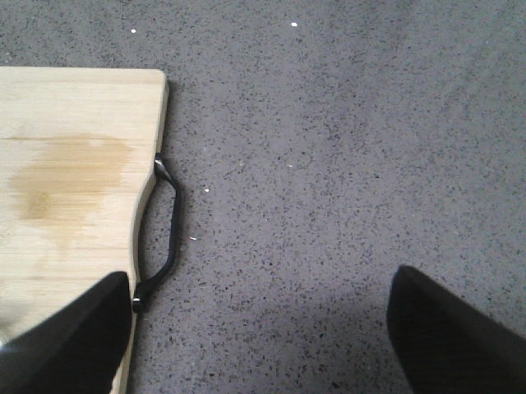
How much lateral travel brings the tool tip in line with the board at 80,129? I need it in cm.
Left by 13.6 centimeters.

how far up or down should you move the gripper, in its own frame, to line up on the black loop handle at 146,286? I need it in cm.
Down by 7.4 centimeters.

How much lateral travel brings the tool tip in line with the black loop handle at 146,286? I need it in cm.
Left by 7.3 centimeters.

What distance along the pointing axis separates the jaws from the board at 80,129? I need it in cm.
20.1 centimeters.

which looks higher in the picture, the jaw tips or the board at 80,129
The board at 80,129.

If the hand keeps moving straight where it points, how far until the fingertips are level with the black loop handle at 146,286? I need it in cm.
11.5 centimeters.

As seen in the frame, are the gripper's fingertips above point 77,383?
Yes.

